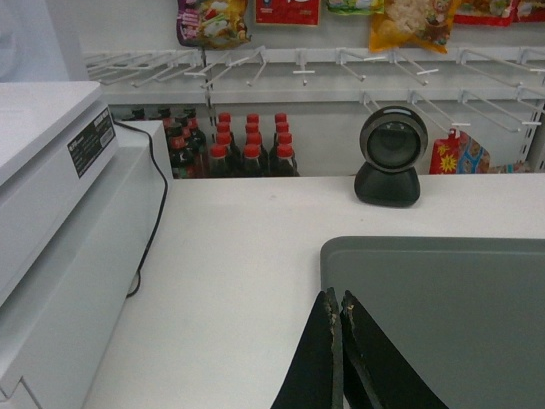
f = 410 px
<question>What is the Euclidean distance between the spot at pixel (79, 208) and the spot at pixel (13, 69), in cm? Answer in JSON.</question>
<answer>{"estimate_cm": 22.5}</answer>
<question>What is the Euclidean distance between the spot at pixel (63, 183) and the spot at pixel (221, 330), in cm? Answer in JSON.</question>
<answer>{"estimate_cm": 19.4}</answer>
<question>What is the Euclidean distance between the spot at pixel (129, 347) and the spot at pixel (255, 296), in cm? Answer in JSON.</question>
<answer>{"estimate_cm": 13.1}</answer>
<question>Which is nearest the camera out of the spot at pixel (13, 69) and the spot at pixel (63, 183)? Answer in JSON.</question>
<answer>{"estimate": "spot at pixel (63, 183)"}</answer>
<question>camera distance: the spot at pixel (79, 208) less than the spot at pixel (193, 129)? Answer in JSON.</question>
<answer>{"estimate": true}</answer>
